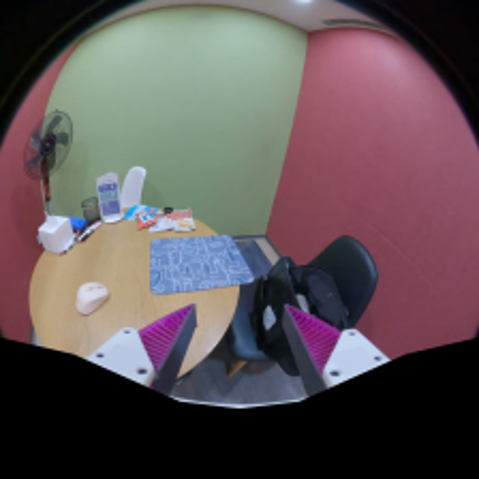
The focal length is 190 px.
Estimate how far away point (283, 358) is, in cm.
53.3
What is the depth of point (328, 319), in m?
0.588
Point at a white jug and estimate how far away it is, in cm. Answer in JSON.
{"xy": [133, 191], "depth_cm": 104.7}
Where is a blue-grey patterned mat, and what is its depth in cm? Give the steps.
Position in the image: (199, 264)
Opposite edges: (150, 267), (242, 258)
Span in pixels = √((242 - 150)² + (267 - 258)²) = 92 px
Physical span ≈ 29.4 cm
Distance = focal length × physical span / span in pixels = 190 × 29.4 / 92 = 60.7 cm
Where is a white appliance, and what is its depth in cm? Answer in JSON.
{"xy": [110, 197], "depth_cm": 61.3}
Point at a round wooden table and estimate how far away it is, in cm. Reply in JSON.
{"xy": [107, 268], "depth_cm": 46.4}
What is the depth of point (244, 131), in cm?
139.7
